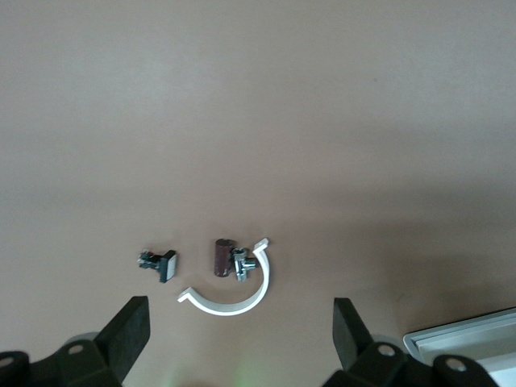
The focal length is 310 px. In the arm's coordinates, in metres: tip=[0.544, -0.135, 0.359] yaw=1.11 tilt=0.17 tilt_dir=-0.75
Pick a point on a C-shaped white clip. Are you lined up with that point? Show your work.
C-shaped white clip: pixel (229, 309)
Spot straight below the gripper: (264, 179)
Error right in the image ≈ -0.070 m
Error up in the image ≈ -0.242 m
Image right, in the arm's axes = (cos(yaw), sin(yaw)) = (cos(1.11), sin(1.11)) = (0.445, 0.896)
Image up, in the arm's axes = (-sin(yaw), cos(yaw)) = (-0.896, 0.445)
Move = error right × image right + error up × image up = -0.070 × (0.445, 0.896) + (-0.242) × (-0.896, 0.445) = (0.186, -0.170) m
New position = tip + move = (0.544, -0.135) + (0.186, -0.170) = (0.730, -0.305) m
Distance to move = √(0.186² + (-0.170)²) = 0.252 m
Lined up (within 0.02 m)? 0.252 ≥ 0.02, so no
